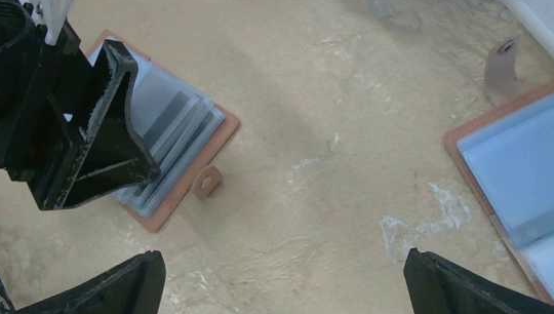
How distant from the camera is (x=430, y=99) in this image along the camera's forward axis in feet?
0.99

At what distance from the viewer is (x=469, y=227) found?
268 millimetres

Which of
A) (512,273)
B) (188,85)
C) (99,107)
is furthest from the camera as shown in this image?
(188,85)

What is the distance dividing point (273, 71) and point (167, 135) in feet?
0.30

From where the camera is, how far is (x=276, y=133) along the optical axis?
0.32m

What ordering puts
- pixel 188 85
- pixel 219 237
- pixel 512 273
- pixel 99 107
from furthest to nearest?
pixel 188 85
pixel 219 237
pixel 512 273
pixel 99 107

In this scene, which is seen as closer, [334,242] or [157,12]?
[334,242]

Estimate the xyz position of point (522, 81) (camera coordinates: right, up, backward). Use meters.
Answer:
(0.161, 0.049, -0.286)

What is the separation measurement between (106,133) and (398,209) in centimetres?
18.3

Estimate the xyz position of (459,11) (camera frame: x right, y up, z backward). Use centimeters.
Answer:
(13.0, 10.4, -31.5)

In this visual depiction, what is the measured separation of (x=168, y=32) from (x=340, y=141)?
178mm

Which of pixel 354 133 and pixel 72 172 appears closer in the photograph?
pixel 72 172

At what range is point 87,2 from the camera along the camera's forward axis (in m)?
0.41

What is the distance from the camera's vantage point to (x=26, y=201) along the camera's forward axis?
1.191 feet

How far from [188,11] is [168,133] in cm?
12.1

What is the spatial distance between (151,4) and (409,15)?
0.22 meters

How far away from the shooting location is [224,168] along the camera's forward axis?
32.5 centimetres

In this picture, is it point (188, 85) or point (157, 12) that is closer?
point (188, 85)

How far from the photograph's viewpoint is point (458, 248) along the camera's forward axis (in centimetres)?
26.6

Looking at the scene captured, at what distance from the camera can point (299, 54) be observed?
33.8 cm

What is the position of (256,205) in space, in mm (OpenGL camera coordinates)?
(-14, -34, -309)

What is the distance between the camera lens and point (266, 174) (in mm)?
314

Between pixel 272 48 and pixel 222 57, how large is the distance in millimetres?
41
